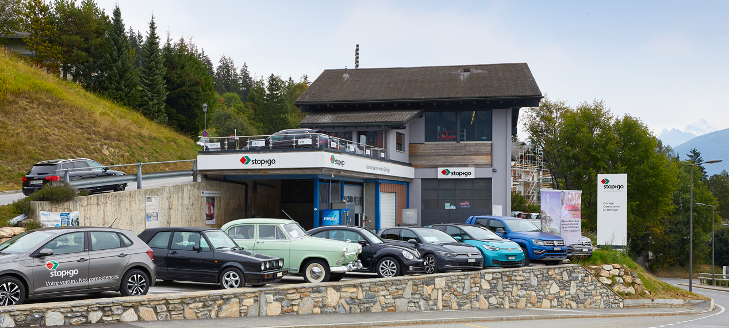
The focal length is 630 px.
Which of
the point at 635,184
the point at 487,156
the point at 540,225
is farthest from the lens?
the point at 635,184

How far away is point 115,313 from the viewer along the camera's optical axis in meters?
10.8

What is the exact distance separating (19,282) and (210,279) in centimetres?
425

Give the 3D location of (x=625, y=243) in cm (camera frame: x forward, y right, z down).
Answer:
(2742, 1096, 331)

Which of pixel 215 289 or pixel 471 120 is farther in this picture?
pixel 471 120

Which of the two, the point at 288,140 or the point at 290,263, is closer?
the point at 290,263

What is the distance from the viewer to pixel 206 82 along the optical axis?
76388 millimetres

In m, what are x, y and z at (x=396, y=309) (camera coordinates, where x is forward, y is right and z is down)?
(16.26, 0.80, 3.70)

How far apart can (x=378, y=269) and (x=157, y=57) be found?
41479 millimetres

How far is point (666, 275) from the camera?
73146 millimetres

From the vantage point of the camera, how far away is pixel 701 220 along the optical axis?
8030 cm

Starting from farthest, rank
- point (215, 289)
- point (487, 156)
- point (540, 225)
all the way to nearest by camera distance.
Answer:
point (487, 156) → point (540, 225) → point (215, 289)

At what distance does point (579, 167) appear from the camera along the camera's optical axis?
55.7m

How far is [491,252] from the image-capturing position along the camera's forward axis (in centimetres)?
2153

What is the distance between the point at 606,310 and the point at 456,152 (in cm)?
1272

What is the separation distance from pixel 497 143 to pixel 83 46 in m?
37.2

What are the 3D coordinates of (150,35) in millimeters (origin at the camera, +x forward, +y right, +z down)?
(54037, -18819, -11274)

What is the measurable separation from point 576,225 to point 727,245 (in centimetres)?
6585

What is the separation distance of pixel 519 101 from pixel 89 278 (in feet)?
88.8

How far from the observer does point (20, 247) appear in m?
11.2

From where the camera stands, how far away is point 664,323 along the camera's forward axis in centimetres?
2073

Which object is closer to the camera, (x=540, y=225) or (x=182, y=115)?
(x=540, y=225)

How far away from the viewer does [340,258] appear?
1608cm
